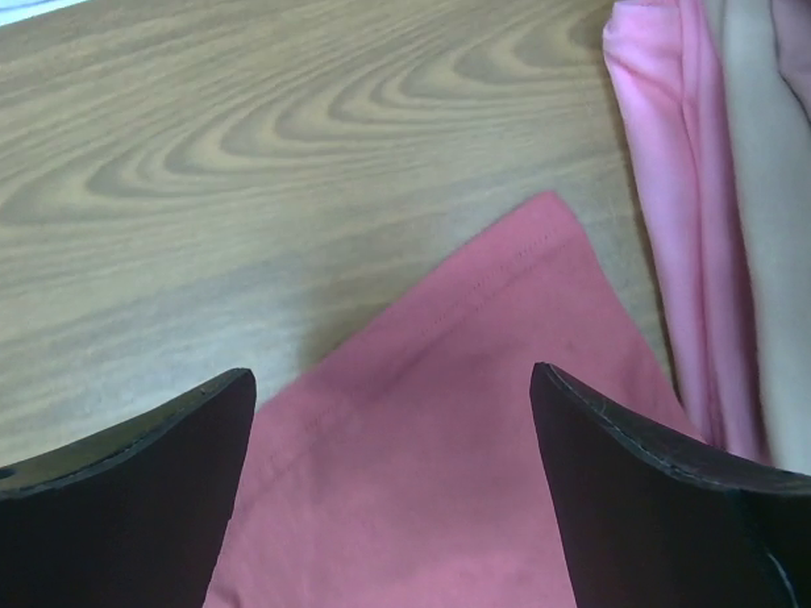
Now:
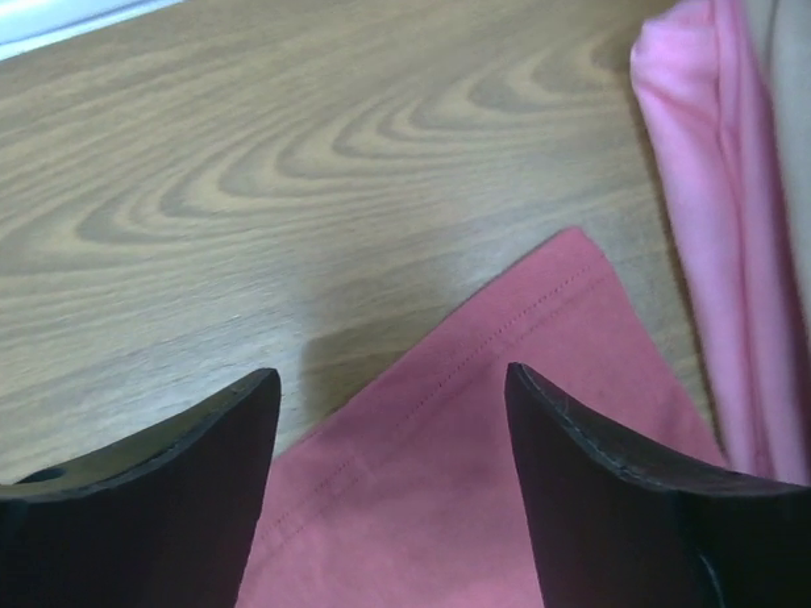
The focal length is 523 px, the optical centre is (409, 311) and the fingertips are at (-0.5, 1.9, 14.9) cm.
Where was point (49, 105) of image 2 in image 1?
[61, 66]
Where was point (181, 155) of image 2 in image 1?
[185, 117]
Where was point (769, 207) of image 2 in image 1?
[721, 176]
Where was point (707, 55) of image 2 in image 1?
[671, 33]
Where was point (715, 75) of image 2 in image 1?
[679, 51]
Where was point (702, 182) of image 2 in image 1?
[665, 152]
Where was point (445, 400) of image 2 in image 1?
[428, 347]
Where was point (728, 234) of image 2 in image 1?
[688, 202]
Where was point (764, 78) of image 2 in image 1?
[719, 56]
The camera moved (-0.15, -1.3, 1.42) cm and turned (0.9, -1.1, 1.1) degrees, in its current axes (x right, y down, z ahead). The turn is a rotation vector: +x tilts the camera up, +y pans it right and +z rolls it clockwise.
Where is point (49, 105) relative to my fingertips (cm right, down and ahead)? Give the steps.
Same point in image 1: (61, 66)
Lens distortion: small
Without the rotation = (61, 66) rotated by (-0.9, 1.1, -1.1) degrees = (73, 85)
Parallax in x = 73 − 49 = 24 px
Pixels from centre = 73 − 409 = -336 px
Depth = (focal length × move right − pixels from centre × move ahead) / parallax = (523 × (-0.15) − (-336) × 1.42) / 24 = (-78.45 − (-477.12)) / 24 = 398.67 / 24 = 16.6 cm
Right of the camera ≈ -11.6 cm
Down from the camera ≈ -6.6 cm
From the fingertips = (right, down, depth) − fingertips = (-11.6, -6.6, 16.6) − (-0.5, 1.9, 14.9) = (-11.1, -8.5, 1.7) cm
Is that point where the fingertips would close? no
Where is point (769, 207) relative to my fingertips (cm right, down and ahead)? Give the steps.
Same point in image 1: (721, 176)
Lens distortion: small
Without the rotation = (721, 176) rotated by (-0.9, 1.1, -1.1) degrees = (731, 177)
Parallax in x = 731 − 769 = -38 px
Pixels from centre = 731 − 409 = 322 px
Depth = (focal length × move right − pixels from centre × move ahead) / parallax = (523 × (-0.15) − 322 × 1.42) / (-38) = (-78.45 − 457.24) / (-38) = -535.69 / (-38) = 14.1 cm
Right of the camera ≈ 9.9 cm
Down from the camera ≈ -2.9 cm
From the fingertips = (right, down, depth) − fingertips = (9.9, -2.9, 14.1) − (-0.5, 1.9, 14.9) = (10.4, -4.8, -0.8) cm
Is that point where the fingertips would close? no
